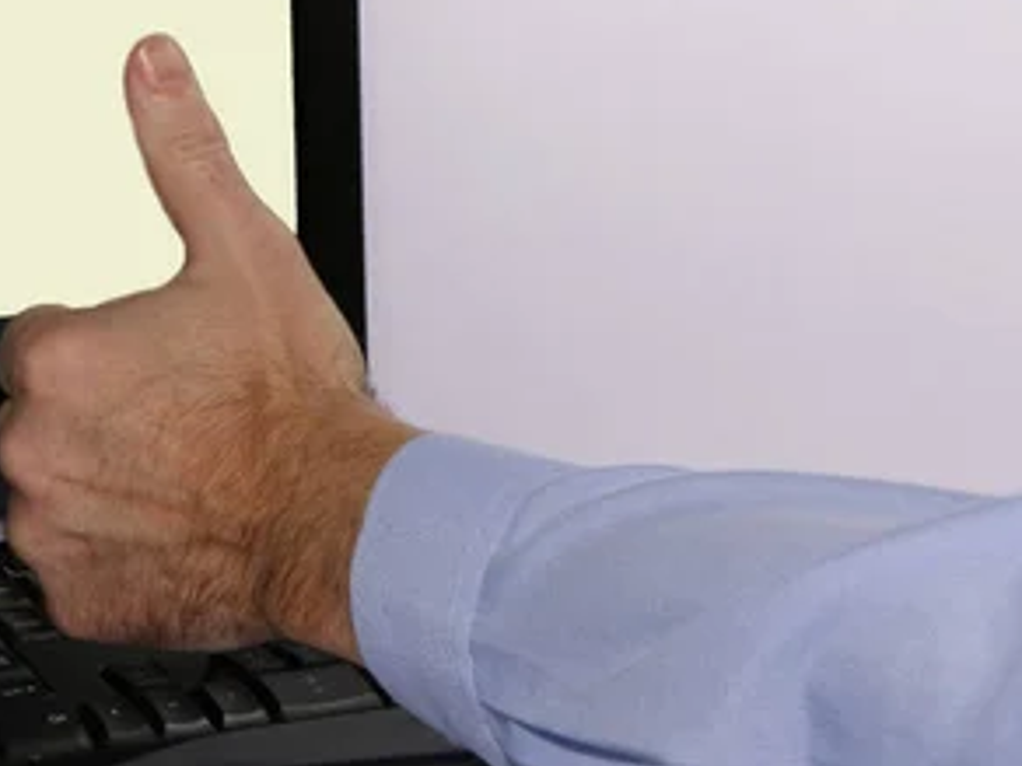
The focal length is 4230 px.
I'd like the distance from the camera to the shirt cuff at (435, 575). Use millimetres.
Approximately 957 millimetres.
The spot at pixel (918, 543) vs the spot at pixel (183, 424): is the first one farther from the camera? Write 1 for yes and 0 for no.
0
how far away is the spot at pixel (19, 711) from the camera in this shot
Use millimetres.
Approximately 1117 millimetres.
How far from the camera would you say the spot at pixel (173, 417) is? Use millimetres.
Approximately 1085 millimetres.
